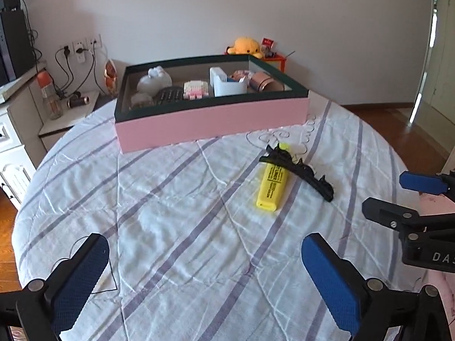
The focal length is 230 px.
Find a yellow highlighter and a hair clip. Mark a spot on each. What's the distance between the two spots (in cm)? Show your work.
Yellow highlighter: at (275, 175), depth ≈ 24.2 cm
Hair clip: at (277, 156), depth ≈ 24.9 cm
Gap across the image ≈ 2.1 cm
Depth gap = 24.9 − 24.2 = 0.7 cm
Total distance = √(gap across the image² + depth gap²) = √(2.1² + 0.7²) = 2.2 cm
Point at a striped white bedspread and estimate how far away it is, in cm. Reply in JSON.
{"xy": [216, 317], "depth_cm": 14.3}
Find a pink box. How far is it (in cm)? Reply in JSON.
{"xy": [184, 120], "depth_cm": 29.9}
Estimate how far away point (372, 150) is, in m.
0.281
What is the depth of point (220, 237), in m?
0.200
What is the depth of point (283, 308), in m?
0.144
